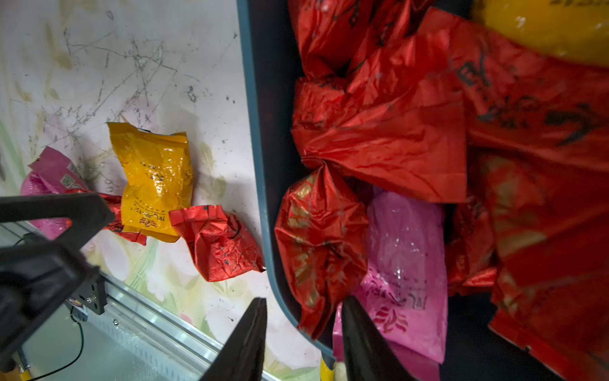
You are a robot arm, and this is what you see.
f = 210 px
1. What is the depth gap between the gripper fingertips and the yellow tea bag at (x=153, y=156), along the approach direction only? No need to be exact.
105 mm
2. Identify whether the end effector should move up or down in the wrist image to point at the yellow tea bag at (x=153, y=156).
up
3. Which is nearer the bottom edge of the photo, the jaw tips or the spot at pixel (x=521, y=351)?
the spot at pixel (x=521, y=351)
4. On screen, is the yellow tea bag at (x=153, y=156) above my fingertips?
yes
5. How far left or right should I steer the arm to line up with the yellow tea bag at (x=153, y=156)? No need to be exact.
124 mm to the left
